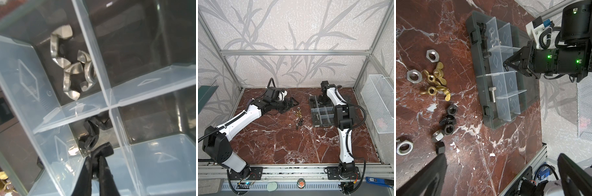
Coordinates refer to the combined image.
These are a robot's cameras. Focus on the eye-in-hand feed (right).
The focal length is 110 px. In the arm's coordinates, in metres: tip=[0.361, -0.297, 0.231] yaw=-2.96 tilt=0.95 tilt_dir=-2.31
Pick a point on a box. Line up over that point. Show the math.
Box: pixel (480, 91)
Spot straight below the gripper: (427, 126)
Offset right in the picture ≈ 0.123 m
Offset up in the picture ≈ 0.079 m
Picture right, in the arm's axes = (cos(yaw), sin(yaw)) = (cos(-2.96), sin(-2.96)) = (-0.984, -0.181)
Picture up, in the arm's axes = (-sin(yaw), cos(yaw)) = (0.181, -0.984)
Move = offset right * picture right + offset up * picture up = 0.123 * (-0.984, -0.181) + 0.079 * (0.181, -0.984) = (-0.107, -0.100) m
Goal = tip + move = (0.361, -0.297) + (-0.107, -0.100) = (0.254, -0.397) m
Distance to move = sqrt((-0.107)^2 + (-0.100)^2) = 0.146 m
Lined up already (within 0.02 m)? 0.146 >= 0.02, so no
